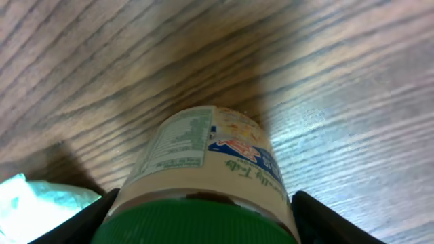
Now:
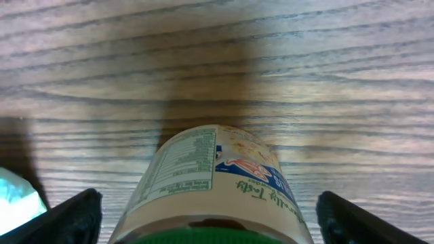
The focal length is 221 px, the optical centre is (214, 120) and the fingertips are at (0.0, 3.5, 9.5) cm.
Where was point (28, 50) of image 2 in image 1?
[34, 84]
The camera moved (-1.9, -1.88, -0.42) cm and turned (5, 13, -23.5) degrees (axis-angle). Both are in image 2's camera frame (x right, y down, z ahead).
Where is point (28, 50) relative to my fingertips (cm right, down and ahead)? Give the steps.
Match in image 1: (34, 84)
Lens distortion: small
With the camera's turn undone = (34, 84) rotated by (-5, -13, 23.5) degrees = (-26, 3)
Parallax in x = -26 - 28 = -54 px
Pixels from centre = -26 - 214 = -240 px
Depth = (focal length · move right - pixels from centre · move ahead) / parallax = (221 · (-1.9) - (-240) · (-0.42)) / (-54) = (-419.9 - 100.8) / (-54) = -520.7 / (-54) = 9.6 cm
Right of the camera ≈ -8.3 cm
Down from the camera ≈ -3.1 cm
Offset = (right, down, depth) - fingertips = (-8.3, -3.1, 9.6) - (0.0, 3.5, 9.5) = (-8.3, -6.6, 0.1) cm
Is that point where the fingertips would close? no
